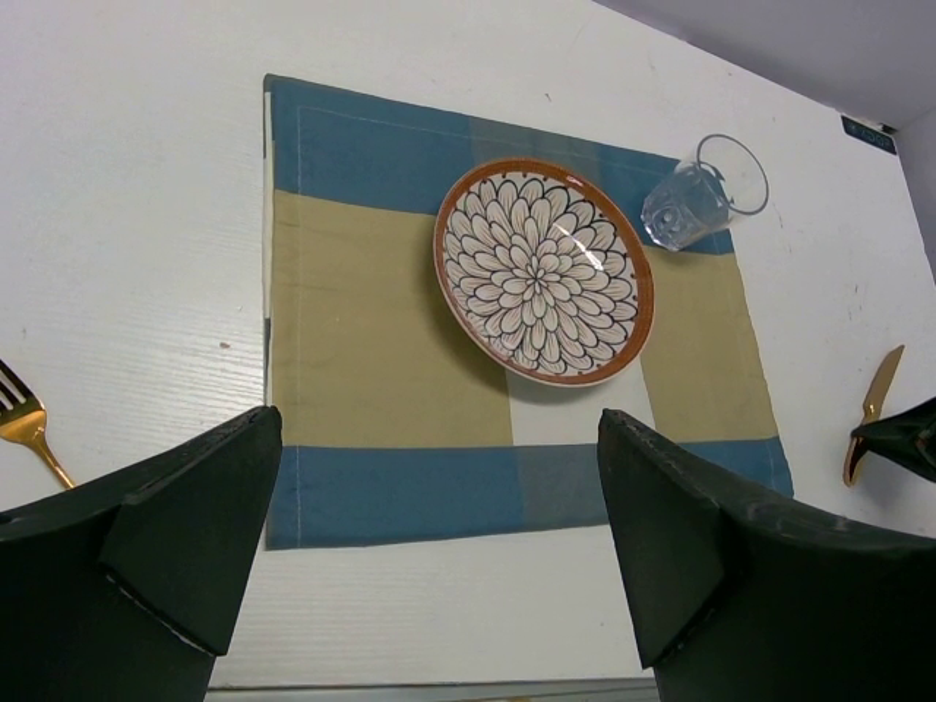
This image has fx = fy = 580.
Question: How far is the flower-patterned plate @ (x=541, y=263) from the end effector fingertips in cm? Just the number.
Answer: 38

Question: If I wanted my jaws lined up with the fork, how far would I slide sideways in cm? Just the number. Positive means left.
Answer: 25

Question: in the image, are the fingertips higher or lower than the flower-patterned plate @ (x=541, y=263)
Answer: lower

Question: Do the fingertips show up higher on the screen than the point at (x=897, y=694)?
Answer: yes

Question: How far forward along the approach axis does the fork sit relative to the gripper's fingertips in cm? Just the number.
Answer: 10

